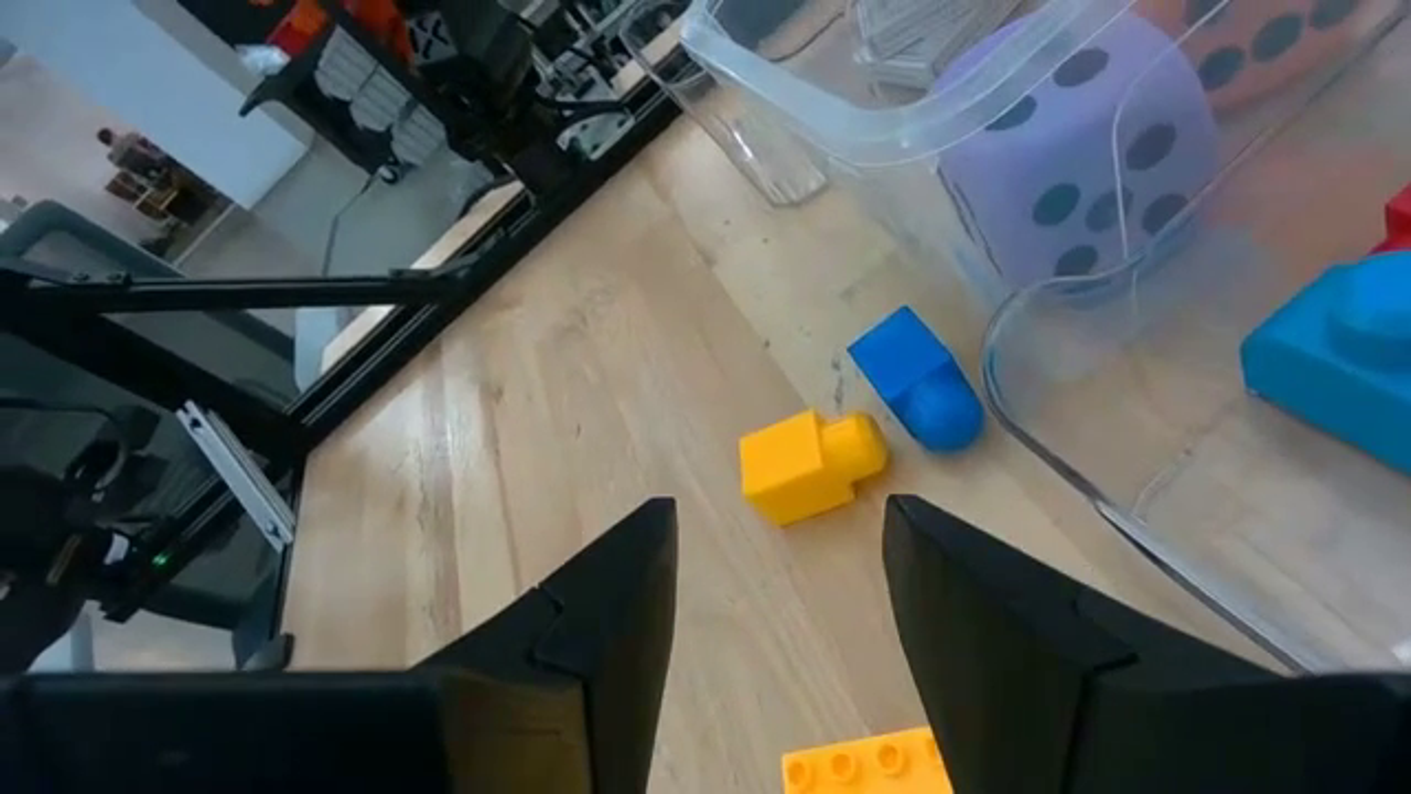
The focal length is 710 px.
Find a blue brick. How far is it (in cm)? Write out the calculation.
Pixel: (905, 360)
Edge pixels: (877, 324), (967, 444)
Size in the image = sqrt((967 - 877)^2 + (444 - 324)^2) = 150 px
Real size ≈ 6.2 cm
Depth = focal length * real size / size in the image = 710 * 6.2 / 150 = 29.3 cm
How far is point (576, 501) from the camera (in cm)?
40.7
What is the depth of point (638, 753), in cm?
7.8
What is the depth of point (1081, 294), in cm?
28.1
